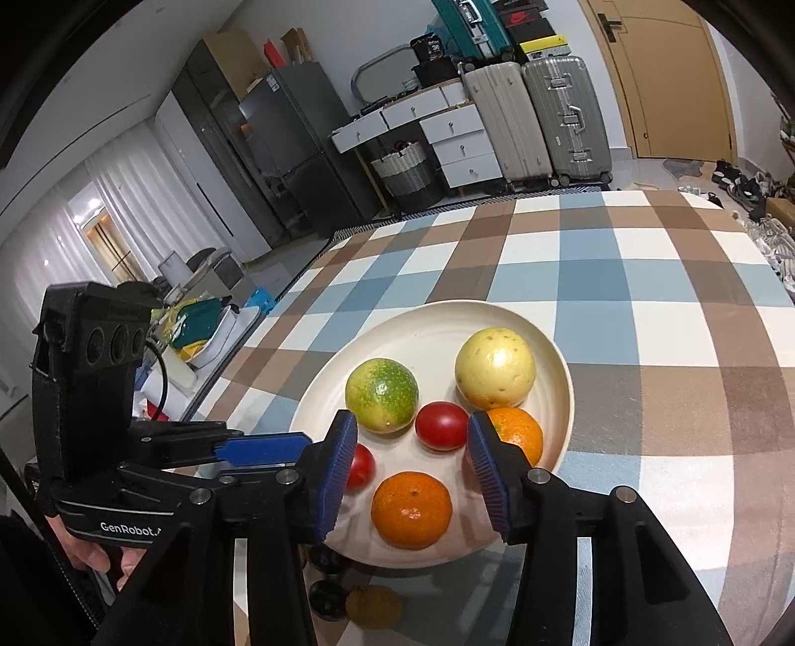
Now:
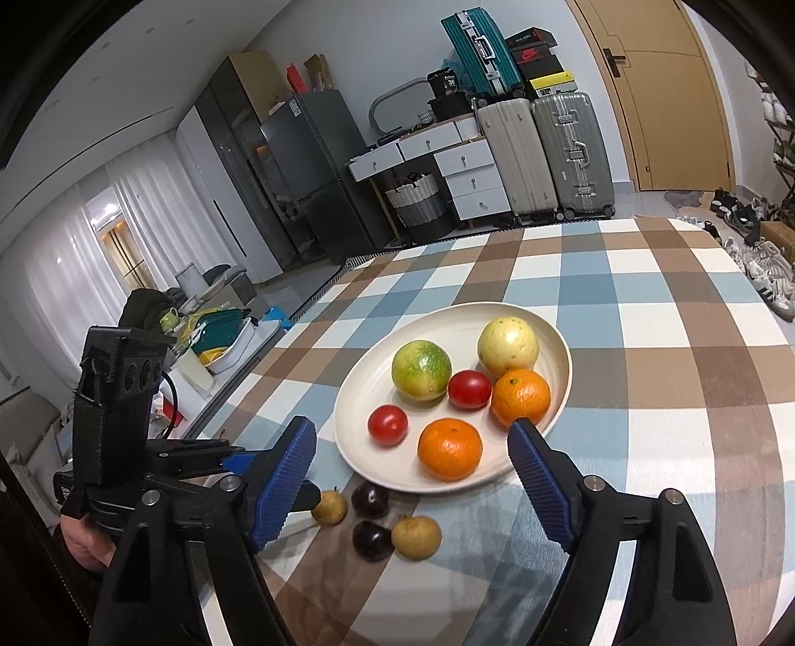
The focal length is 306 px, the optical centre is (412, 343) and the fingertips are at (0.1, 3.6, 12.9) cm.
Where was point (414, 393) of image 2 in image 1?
[371, 427]
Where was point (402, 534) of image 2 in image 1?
[356, 607]
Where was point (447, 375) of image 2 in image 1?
[411, 404]
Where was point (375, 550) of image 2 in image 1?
[332, 614]
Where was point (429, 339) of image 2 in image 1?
[390, 354]
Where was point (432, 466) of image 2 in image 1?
[388, 536]
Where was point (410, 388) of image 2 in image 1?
[364, 421]
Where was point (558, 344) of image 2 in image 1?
[556, 364]
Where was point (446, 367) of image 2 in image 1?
[409, 394]
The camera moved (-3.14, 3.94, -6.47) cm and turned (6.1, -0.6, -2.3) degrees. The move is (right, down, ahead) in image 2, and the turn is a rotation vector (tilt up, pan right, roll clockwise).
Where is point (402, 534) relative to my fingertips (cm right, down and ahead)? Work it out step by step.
In image 1: (356, 607)
Lens distortion: too large to triangulate
Estimated depth ≈ 17.5 cm
Right of the camera ≈ -0.7 cm
Down from the camera ≈ 12.7 cm
From the fingertips = (right, down, depth) - fingertips = (-0.7, 12.7, 17.5) - (0.1, 3.6, 12.9) = (-0.8, 9.1, 4.6) cm
Between the fingers? no
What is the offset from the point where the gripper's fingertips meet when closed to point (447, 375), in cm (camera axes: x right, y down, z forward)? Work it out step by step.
In image 1: (411, 404)
Lens distortion: small
Corrected for the turn = (411, 404) rotated by (-6.1, 0.6, 2.3) degrees = (411, 439)
Disparity in y = 439 - 375 = 64 px
Pixels from centre = 439 - 343 = 96 px
Depth = (focal length · move down - pixels from centre · move ahead) / disparity = (306 · 3.94 - 96 · (-6.47)) / 64 = (1205.64 - (-621.12)) / 64 = 1826.76 / 64 = 28.5 cm
Right of the camera = (x - centre x) · depth / focal length = (447 - 412) · 28.5 / 306 = 3.3 cm
Down from the camera = (y - centre y) · depth / focal length = (375 - 343) · 28.5 / 306 = 3.0 cm
From the fingertips = (right, down, depth) - fingertips = (3.3, 3.0, 28.5) - (0.1, 3.6, 12.9) = (3.2, -0.6, 15.6) cm
Between the fingers? no
